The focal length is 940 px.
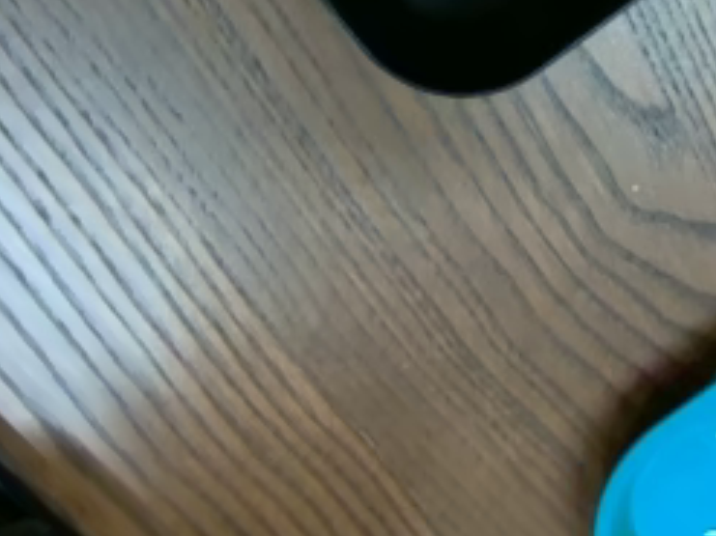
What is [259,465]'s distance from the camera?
27.9cm

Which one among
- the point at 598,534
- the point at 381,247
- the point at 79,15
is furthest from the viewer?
the point at 598,534

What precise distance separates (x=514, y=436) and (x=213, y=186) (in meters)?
0.111

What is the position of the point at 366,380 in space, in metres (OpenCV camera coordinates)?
(0.003, 0.031, 0.266)

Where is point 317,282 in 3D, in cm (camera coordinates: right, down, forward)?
(-1.0, 0.4, 25.4)

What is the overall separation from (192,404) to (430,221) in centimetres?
8.3

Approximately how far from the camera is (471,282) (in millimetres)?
253

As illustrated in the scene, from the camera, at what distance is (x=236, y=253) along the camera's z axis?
250 mm

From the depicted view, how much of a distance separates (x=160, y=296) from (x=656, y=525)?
0.527ft

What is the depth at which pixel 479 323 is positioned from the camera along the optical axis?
0.846 ft

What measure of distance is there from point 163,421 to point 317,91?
4.07 inches

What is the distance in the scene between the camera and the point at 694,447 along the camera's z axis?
10.59 inches

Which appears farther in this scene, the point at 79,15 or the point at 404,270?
the point at 404,270

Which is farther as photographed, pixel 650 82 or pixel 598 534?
pixel 598 534

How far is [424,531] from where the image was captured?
288 millimetres

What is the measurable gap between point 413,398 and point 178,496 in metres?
0.073

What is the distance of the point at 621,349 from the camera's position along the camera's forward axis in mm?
261

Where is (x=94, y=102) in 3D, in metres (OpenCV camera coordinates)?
(-0.061, -0.039, 0.235)

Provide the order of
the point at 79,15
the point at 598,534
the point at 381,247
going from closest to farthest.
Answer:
the point at 79,15
the point at 381,247
the point at 598,534

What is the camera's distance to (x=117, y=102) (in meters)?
0.235

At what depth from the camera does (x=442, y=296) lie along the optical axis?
0.255m

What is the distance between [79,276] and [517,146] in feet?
0.380

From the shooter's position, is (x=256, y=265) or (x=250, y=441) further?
(x=250, y=441)
